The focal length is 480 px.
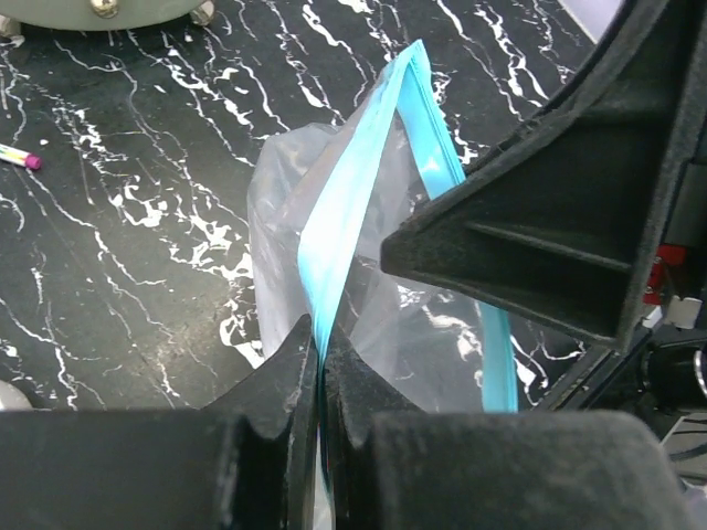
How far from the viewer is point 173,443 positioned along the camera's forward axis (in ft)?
0.103

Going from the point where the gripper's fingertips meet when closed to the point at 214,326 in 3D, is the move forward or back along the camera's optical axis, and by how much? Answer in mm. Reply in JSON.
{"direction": "forward", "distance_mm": 209}

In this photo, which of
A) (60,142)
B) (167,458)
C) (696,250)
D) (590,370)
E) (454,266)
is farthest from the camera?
(590,370)

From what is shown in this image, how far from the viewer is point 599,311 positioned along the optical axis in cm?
13.6

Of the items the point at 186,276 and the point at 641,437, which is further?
the point at 186,276

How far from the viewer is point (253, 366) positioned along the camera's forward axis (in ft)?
1.174

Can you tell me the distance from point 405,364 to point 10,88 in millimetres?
386

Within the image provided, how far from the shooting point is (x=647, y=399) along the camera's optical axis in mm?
439

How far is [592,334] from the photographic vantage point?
0.133 metres

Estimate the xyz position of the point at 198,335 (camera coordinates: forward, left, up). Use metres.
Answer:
(0.352, 0.117, -0.053)

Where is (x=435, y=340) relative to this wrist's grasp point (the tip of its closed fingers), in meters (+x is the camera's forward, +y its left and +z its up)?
(0.258, -0.079, -0.044)

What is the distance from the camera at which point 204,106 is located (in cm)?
40.5

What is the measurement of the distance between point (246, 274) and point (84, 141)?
0.167m

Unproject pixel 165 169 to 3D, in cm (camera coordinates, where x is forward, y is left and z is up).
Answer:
(37.9, 15.3, 7.8)

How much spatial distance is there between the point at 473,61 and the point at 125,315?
420 millimetres

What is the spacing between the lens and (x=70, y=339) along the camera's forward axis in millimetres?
325

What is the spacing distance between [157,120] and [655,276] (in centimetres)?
37.5

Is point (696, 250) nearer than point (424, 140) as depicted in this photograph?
Yes

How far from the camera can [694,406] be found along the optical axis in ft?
1.332

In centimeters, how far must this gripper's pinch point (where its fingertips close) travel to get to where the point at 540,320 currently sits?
6.5

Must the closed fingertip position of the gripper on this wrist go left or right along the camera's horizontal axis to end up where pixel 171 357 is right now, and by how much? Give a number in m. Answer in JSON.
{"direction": "left", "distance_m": 0.123}

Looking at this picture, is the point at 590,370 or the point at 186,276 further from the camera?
the point at 590,370

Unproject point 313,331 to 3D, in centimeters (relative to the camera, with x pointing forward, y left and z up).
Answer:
(12.6, 1.1, -1.8)

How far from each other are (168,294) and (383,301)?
171mm

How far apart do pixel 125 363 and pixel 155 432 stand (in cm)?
34.1

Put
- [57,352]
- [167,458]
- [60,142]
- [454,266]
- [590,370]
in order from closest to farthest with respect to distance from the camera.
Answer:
[167,458], [454,266], [57,352], [60,142], [590,370]

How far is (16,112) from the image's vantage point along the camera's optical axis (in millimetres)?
357
